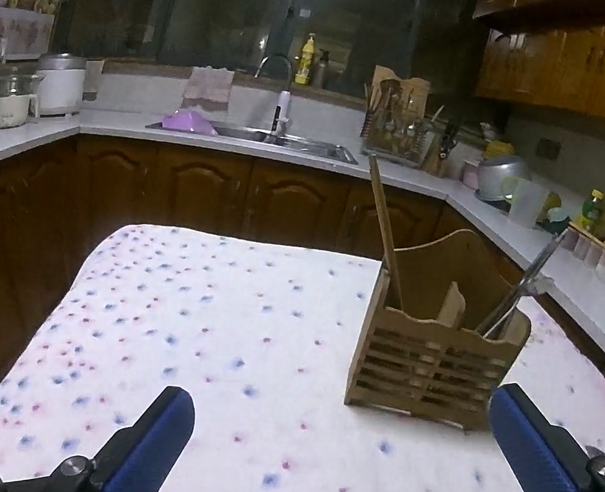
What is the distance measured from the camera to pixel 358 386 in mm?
337

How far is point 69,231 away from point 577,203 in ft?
6.696

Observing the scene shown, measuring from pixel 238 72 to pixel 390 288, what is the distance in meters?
1.630

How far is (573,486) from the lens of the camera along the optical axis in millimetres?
51

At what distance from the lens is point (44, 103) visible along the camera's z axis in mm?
1218

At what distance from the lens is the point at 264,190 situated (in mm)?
1320

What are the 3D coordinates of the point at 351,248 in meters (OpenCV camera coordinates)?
(0.184, 0.007, 1.406)

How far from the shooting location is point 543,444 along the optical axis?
6.7 centimetres

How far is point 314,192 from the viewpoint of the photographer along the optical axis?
1.324 metres

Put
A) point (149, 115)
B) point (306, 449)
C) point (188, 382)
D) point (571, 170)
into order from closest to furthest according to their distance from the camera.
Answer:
point (306, 449) < point (188, 382) < point (571, 170) < point (149, 115)

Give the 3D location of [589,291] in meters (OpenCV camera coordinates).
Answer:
(0.671, 0.093, 0.691)

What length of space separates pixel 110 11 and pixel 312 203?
1663 millimetres

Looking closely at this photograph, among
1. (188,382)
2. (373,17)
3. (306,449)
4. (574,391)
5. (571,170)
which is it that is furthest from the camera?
(373,17)

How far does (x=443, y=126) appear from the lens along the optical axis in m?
1.553

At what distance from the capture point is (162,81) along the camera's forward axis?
64.96 inches

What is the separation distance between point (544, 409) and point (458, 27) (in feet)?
6.578

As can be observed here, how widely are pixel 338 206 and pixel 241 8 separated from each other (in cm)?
124.5

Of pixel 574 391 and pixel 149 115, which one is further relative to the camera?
pixel 149 115

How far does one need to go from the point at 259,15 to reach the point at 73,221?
1331mm

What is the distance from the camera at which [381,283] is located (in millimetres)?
310

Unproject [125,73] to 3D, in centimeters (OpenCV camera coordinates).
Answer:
(-91.0, -88.4, 162.1)

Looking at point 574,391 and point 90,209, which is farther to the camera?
point 90,209

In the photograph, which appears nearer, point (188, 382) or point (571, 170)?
point (188, 382)
